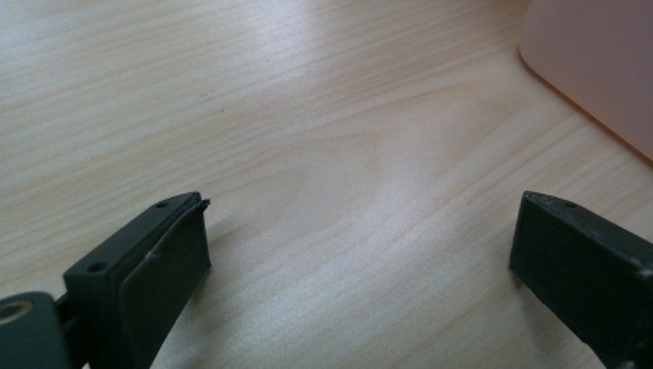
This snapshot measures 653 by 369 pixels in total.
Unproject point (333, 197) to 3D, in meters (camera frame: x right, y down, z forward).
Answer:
(0.002, 0.004, 0.109)

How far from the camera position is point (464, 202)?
10.8cm

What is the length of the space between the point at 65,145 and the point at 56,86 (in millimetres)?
30

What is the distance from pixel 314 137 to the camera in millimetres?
120

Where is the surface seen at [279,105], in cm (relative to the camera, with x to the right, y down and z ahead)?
(-1.8, -3.0, 12.6)

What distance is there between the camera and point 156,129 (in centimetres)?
12.1

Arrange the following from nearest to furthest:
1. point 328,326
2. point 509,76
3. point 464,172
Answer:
point 328,326
point 464,172
point 509,76

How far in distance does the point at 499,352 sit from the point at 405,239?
0.126 feet

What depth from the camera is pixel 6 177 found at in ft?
0.366

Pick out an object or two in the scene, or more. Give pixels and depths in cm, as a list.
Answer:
- table (308, 116): 12.4 cm

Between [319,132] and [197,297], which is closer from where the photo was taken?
[197,297]

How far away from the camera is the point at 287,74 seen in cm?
13.4

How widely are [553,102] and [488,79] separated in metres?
0.025

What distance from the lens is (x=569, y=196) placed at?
10.9 centimetres

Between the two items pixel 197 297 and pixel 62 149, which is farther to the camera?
pixel 62 149

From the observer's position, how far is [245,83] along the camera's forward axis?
0.430 ft

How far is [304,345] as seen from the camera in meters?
0.089

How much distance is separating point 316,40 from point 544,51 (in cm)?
8.8
